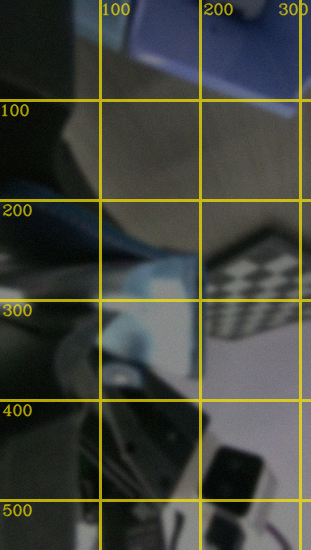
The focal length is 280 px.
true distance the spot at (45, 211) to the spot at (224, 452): 22.1 centimetres
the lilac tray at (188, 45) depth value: 10.7 centimetres
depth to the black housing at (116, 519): 22.7 centimetres
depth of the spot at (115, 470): 20.0 centimetres
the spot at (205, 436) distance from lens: 22.2 centimetres
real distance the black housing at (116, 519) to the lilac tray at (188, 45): 31.5 centimetres
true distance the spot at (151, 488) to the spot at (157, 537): 9.4 centimetres
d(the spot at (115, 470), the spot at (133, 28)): 24.8 centimetres
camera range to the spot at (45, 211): 7.0 centimetres
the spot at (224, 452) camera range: 21.1 centimetres
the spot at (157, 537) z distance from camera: 22.7 centimetres
